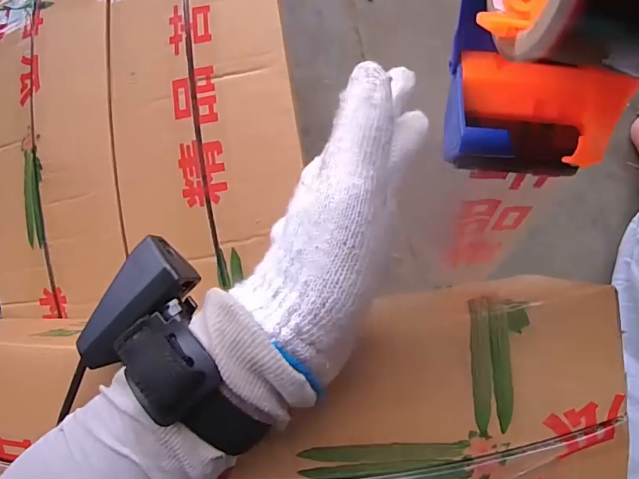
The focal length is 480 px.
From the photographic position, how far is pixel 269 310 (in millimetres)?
182

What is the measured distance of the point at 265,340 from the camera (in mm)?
172

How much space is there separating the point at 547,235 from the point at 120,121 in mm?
541

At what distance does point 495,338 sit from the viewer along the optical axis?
230 mm

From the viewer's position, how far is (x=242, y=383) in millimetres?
172

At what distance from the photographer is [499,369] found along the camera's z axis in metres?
0.228

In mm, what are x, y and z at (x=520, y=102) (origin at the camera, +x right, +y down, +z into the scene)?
(75, -50, 162)

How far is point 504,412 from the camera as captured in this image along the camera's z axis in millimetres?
226

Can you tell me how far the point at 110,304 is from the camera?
21.1 centimetres

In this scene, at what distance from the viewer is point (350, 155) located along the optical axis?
18.0cm

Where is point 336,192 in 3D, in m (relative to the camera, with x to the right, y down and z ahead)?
(0.006, -0.017, 0.174)

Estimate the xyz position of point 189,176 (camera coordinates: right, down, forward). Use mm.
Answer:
(-102, -47, 364)

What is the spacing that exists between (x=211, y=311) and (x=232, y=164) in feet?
0.654

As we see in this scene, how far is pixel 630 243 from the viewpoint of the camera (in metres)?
0.532
